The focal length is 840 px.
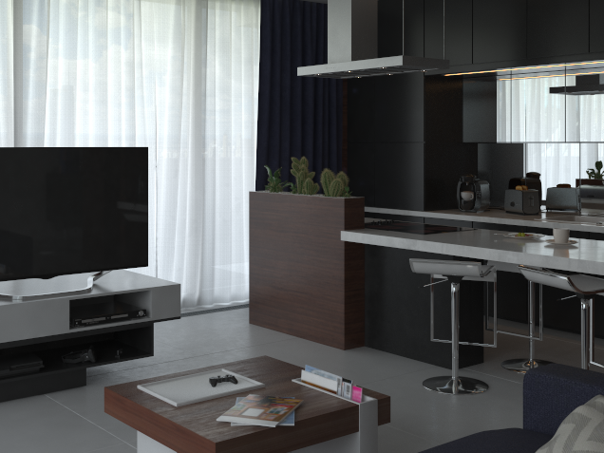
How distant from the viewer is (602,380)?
2.91 m

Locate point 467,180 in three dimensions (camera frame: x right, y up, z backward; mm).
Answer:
(1325, 367, -6720)

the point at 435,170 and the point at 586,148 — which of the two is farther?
the point at 435,170

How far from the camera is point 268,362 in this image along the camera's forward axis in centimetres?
379

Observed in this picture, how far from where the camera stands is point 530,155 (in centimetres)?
681

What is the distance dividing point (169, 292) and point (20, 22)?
2.30m

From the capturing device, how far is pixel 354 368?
16.4ft

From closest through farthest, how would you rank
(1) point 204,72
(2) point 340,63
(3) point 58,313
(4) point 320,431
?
1. (4) point 320,431
2. (3) point 58,313
3. (2) point 340,63
4. (1) point 204,72

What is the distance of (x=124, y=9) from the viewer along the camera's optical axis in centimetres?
616

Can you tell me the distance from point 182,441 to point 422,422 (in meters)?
1.48

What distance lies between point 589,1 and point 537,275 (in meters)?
2.44

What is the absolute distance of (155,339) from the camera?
5.70 meters

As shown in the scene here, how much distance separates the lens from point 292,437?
300cm

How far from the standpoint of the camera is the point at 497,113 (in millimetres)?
6799

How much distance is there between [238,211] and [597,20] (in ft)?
10.3

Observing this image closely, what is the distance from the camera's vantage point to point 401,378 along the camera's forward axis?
4.79 m

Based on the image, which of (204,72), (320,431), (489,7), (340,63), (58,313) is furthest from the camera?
(204,72)

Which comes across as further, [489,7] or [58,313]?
[489,7]

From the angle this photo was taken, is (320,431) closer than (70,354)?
Yes

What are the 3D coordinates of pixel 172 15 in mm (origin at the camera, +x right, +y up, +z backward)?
(-1017, 1650, -6445)

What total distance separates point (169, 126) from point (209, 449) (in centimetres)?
405

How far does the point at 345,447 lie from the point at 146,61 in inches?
155

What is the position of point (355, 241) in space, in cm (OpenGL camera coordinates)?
(33, -9, -522)
